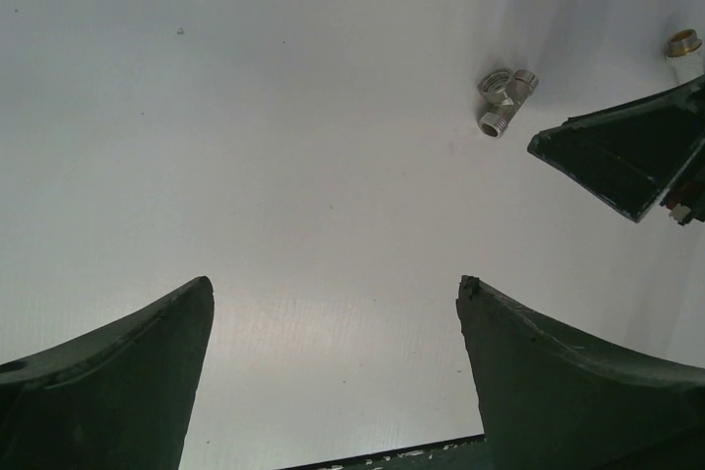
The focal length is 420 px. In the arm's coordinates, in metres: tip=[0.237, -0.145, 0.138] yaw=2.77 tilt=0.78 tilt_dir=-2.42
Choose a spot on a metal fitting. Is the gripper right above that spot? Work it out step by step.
Metal fitting: at (506, 85)
Going straight down, the gripper lands at: (251, 226)
Error right in the image ~ 0.190 m
Error up in the image ~ 0.093 m
Image right, in the arm's axes = (cos(yaw), sin(yaw)) = (cos(2.77), sin(2.77)) = (-0.932, 0.363)
Image up, in the arm's axes = (-sin(yaw), cos(yaw)) = (-0.363, -0.932)
Move = error right * image right + error up * image up = 0.190 * (-0.932, 0.363) + 0.093 * (-0.363, -0.932) = (-0.211, -0.018) m
Target = tip + move = (0.237, -0.145) + (-0.211, -0.018) = (0.026, -0.163) m
Length of the move = sqrt((-0.211)**2 + (-0.018)**2) = 0.212 m
Lined up (within 0.02 m)? 0.212 >= 0.02, so no
